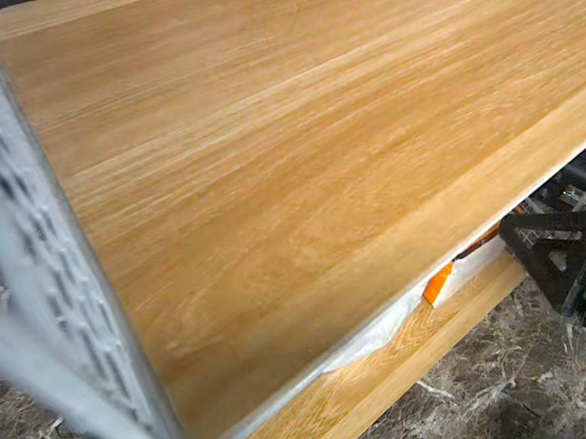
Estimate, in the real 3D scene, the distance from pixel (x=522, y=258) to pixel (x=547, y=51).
roughly 14.7 centimeters
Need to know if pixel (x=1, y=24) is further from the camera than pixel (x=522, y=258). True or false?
false
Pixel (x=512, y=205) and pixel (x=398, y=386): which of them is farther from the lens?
Pixel (x=398, y=386), by depth.
